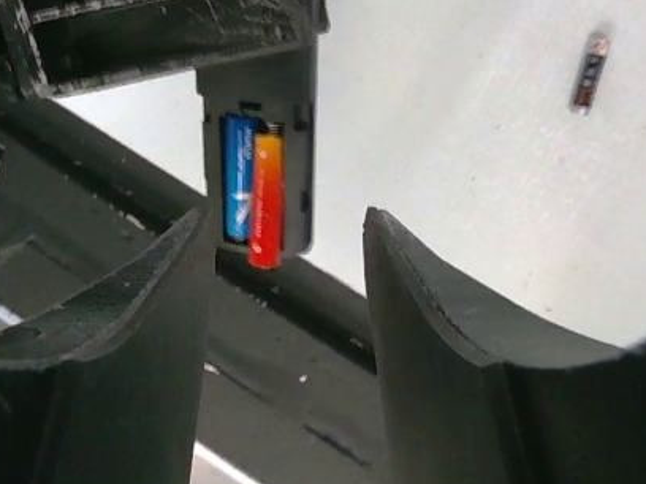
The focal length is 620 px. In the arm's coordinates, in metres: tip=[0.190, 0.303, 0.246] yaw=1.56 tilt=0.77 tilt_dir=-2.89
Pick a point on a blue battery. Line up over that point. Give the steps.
Blue battery: pixel (239, 127)
Spot straight below the gripper: (390, 122)
Error right in the picture ≈ -0.028 m
Error up in the picture ≈ 0.017 m
Picture right, in the arm's axes = (cos(yaw), sin(yaw)) = (cos(1.56), sin(1.56)) = (0.011, 1.000)
Picture up, in the arm's axes = (-sin(yaw), cos(yaw)) = (-1.000, 0.011)
Move = error right · picture right + error up · picture up = -0.028 · (0.011, 1.000) + 0.017 · (-1.000, 0.011) = (-0.017, -0.028) m
New position = tip + move = (0.190, 0.303) + (-0.017, -0.028) = (0.173, 0.275) m
Distance to move = √((-0.017)² + (-0.028)²) = 0.033 m
Lined up already (within 0.02 m)? 0.033 ≥ 0.02, so no
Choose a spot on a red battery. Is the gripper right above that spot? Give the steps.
Red battery: pixel (266, 185)
Spot straight below the gripper: (390, 122)
Error right in the picture ≈ -0.020 m
Error up in the picture ≈ -0.002 m
Picture right, in the arm's axes = (cos(yaw), sin(yaw)) = (cos(1.56), sin(1.56)) = (0.011, 1.000)
Picture up, in the arm's axes = (-sin(yaw), cos(yaw)) = (-1.000, 0.011)
Move = error right · picture right + error up · picture up = -0.020 · (0.011, 1.000) + (-0.002) · (-1.000, 0.011) = (0.002, -0.020) m
New position = tip + move = (0.190, 0.303) + (0.002, -0.020) = (0.192, 0.283) m
Distance to move = √(0.002² + (-0.020)²) = 0.02010 m
Lined up (within 0.02 m)? 0.02010 ≥ 0.02, so no
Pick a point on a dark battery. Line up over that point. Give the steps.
Dark battery: pixel (597, 48)
Spot straight below the gripper: (390, 122)
Error right in the picture ≈ 0.111 m
Error up in the picture ≈ 0.042 m
Picture right, in the arm's axes = (cos(yaw), sin(yaw)) = (cos(1.56), sin(1.56)) = (0.011, 1.000)
Picture up, in the arm's axes = (-sin(yaw), cos(yaw)) = (-1.000, 0.011)
Move = error right · picture right + error up · picture up = 0.111 · (0.011, 1.000) + 0.042 · (-1.000, 0.011) = (-0.041, 0.111) m
New position = tip + move = (0.190, 0.303) + (-0.041, 0.111) = (0.149, 0.414) m
Distance to move = √((-0.041)² + 0.111²) = 0.118 m
Lined up already (within 0.02 m)? 0.118 ≥ 0.02, so no
